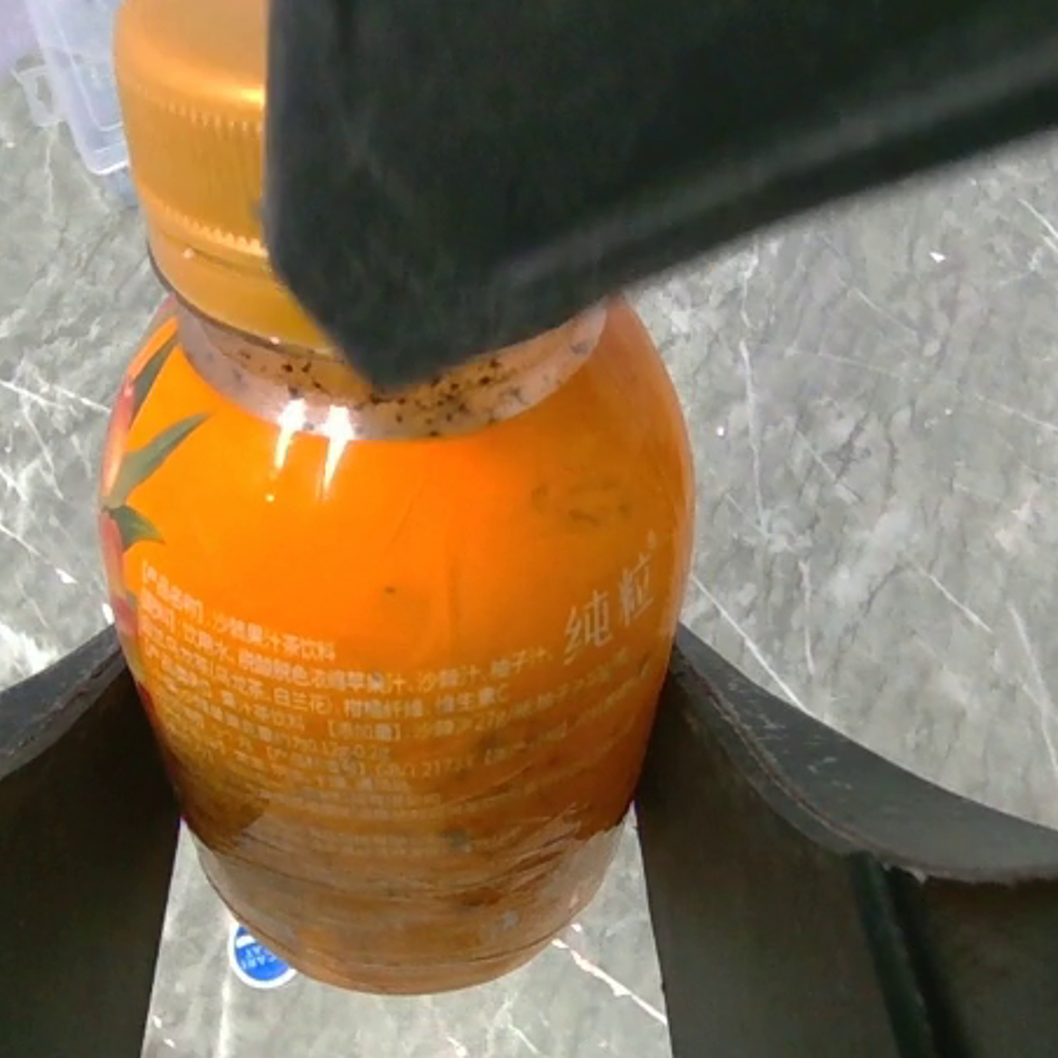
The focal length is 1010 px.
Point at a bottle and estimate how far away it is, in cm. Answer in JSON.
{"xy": [394, 553], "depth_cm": 8.4}
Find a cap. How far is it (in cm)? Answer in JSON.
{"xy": [193, 15], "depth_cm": 6.8}
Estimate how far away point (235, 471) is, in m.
0.085
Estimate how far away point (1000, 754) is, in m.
0.374
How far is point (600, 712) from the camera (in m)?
0.101
